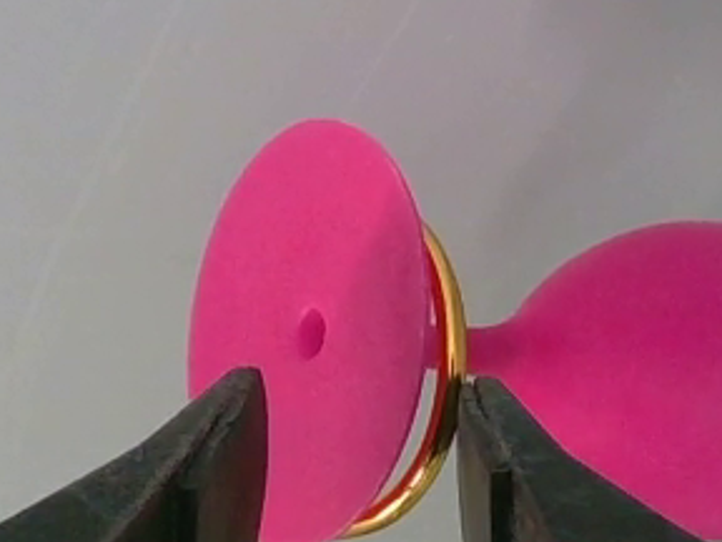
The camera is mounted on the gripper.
How far apart, point to point, are pixel <216, 472> and pixel <675, 46> in millimetres? Answer: 269
Work out which of pixel <675, 46> and pixel <324, 46> is closer to the camera. Answer: pixel <324, 46>
Give me the range from the camera to pixel <114, 357>. Measure in millimetres. Answer: 337
depth from camera for pixel <136, 36>
Measure in millimetres. Answer: 260
Tell me how far into the scene pixel <332, 314> sits, measured from the camera. Measure in millimetres. Answer: 164
How far is pixel <274, 51> from me, looking through this camera in millimetres? Answer: 278
